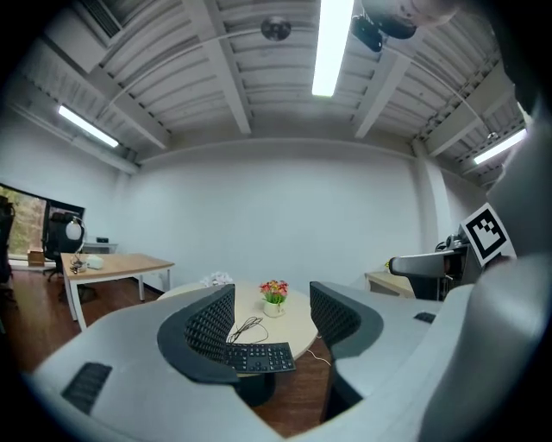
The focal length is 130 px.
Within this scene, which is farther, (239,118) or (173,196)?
(173,196)

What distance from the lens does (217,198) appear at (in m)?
1.765

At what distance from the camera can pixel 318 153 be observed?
174.8 centimetres

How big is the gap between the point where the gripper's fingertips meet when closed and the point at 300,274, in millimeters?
1586

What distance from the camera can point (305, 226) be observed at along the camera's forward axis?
63.38 inches

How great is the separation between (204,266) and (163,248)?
878 mm

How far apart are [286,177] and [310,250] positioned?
3.343 feet

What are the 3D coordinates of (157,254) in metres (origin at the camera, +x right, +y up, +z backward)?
(-2.012, -0.612, -1.724)

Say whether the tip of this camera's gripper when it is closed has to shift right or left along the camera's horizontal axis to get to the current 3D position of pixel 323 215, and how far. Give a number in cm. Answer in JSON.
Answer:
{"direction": "right", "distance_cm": 59.8}

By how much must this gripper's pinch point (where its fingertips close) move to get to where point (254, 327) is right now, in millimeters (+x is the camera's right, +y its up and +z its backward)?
(-104, -453, -385)

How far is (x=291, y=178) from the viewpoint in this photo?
5.645ft

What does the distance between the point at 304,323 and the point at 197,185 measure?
2.142 m

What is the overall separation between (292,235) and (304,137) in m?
1.417

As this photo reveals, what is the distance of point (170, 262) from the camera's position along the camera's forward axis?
135.4 cm

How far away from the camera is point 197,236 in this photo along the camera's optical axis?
1.712 metres

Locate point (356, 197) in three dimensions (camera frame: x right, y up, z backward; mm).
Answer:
(1112, 290, -1612)

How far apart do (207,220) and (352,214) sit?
199.6 cm

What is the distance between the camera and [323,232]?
1.582m

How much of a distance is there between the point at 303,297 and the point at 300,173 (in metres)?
1.477

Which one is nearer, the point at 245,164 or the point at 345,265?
the point at 345,265

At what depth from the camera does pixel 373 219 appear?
155.0 centimetres

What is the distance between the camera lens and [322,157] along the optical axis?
68.22 inches

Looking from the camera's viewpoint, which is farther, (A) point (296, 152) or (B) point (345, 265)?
(A) point (296, 152)

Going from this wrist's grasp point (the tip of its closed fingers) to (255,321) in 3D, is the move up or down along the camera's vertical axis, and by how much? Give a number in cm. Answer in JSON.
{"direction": "down", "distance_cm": 46.2}

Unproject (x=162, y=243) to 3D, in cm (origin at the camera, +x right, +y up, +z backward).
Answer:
(-187.7, -41.1, -174.4)
